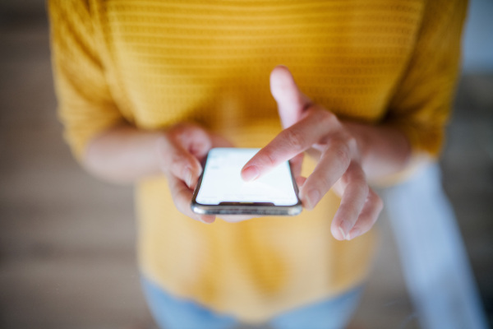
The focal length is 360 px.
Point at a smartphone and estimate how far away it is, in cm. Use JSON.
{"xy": [241, 192], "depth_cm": 24.7}
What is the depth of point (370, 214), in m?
0.254
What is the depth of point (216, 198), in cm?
23.9
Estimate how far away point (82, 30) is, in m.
0.334
